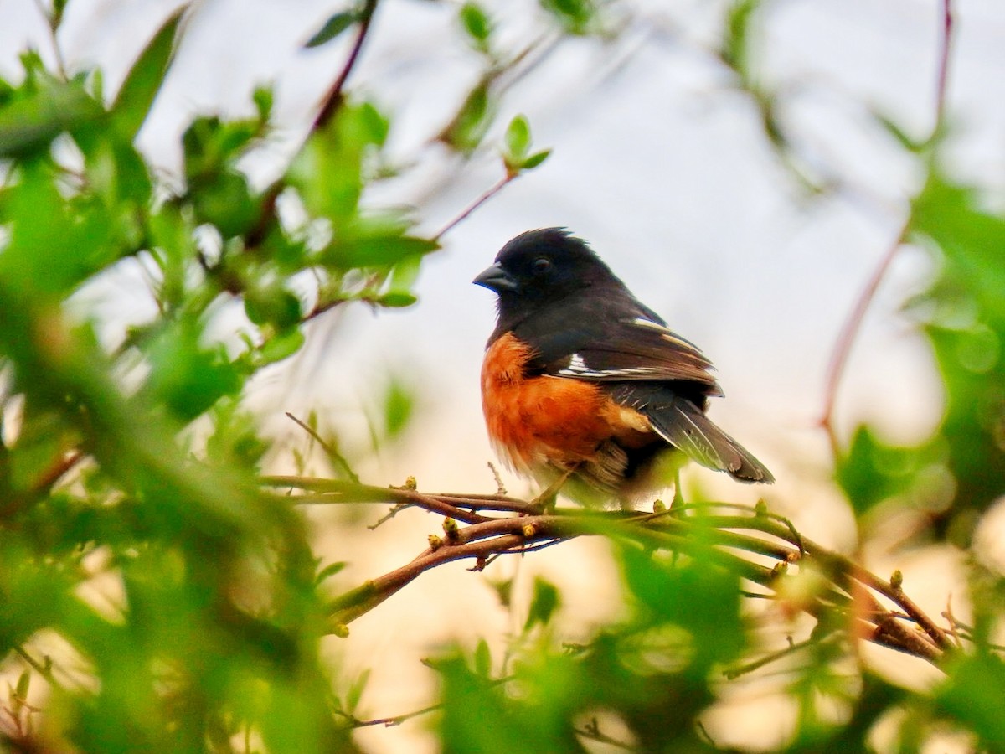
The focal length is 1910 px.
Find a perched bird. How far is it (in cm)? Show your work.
Location: (594, 379)
Edges: (493, 265), (763, 482)
Size in pixels = sqrt((763 - 493)^2 + (482 - 265)^2) = 346 px
Actual size: about 15.5 cm
Depth = focal length * actual size / size in pixels = 1910 * 15.5 / 346 = 85.6 cm
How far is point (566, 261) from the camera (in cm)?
99.3
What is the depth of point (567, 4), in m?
0.578
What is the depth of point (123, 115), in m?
0.476
